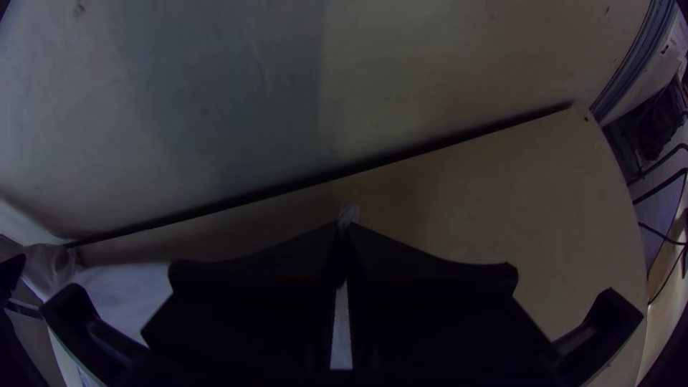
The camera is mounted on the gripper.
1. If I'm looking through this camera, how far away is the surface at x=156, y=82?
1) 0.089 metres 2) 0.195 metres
1
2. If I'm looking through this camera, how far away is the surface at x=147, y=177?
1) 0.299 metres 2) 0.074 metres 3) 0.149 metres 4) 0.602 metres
3
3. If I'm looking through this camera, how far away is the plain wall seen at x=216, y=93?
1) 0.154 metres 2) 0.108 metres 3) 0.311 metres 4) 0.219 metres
2
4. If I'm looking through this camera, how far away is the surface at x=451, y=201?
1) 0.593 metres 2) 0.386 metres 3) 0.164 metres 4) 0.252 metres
3
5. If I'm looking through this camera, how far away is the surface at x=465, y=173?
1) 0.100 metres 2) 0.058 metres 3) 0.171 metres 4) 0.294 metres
3
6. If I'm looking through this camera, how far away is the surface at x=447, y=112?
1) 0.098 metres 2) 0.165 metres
2
